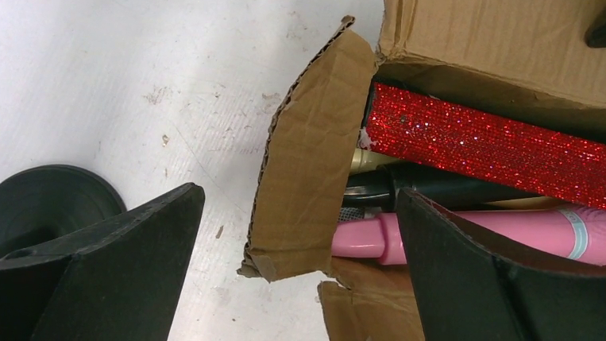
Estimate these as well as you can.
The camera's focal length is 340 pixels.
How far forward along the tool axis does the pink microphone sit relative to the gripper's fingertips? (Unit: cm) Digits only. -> 2.2
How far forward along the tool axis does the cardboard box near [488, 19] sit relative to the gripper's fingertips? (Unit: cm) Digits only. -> 9.8
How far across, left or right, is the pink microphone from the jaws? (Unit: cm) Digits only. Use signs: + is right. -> 19.0
